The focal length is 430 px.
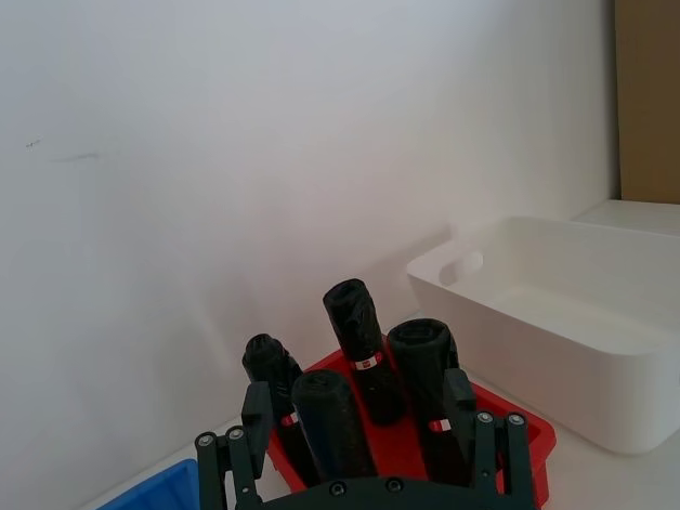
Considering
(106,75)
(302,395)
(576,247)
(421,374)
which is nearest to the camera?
(302,395)

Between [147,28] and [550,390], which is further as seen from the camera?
[147,28]

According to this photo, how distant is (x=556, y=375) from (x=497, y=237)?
266mm

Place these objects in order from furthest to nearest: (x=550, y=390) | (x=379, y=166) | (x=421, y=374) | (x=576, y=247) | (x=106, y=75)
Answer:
(x=379, y=166), (x=576, y=247), (x=106, y=75), (x=550, y=390), (x=421, y=374)

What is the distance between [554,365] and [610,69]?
66.8 centimetres

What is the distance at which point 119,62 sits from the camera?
413mm

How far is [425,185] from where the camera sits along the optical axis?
2.029ft

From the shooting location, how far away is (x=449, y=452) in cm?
32.7

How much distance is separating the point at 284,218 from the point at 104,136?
0.687ft

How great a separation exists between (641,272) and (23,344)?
64.2cm

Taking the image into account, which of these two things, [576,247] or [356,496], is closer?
[356,496]

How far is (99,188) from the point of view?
1.394 ft

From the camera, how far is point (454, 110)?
0.618 metres

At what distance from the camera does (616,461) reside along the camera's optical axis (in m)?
0.350

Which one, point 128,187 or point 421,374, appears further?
point 128,187

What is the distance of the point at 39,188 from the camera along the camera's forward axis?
1.316 feet

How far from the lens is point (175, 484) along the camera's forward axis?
387 millimetres

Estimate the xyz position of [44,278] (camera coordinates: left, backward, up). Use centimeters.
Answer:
(29.0, -41.6, -2.3)

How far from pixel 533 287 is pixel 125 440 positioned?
1.805ft

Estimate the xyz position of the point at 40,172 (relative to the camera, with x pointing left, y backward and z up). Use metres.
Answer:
(0.283, -0.399, 0.078)

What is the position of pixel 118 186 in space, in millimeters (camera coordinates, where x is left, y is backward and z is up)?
(226, -433, 70)

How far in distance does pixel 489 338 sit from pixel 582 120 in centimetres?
54.0

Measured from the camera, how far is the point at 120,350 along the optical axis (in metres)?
0.462
